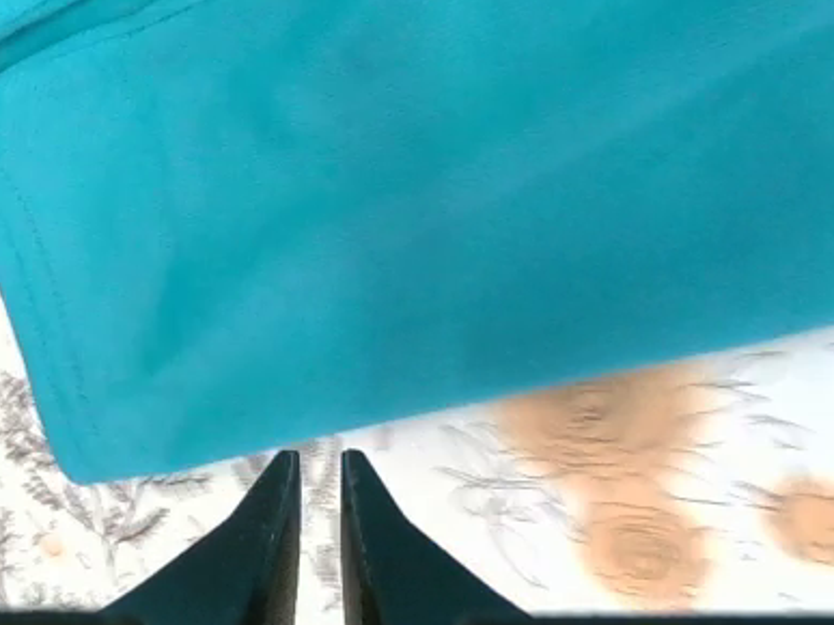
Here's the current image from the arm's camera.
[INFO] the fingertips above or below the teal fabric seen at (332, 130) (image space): below
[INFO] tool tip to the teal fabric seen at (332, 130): 8.0 cm
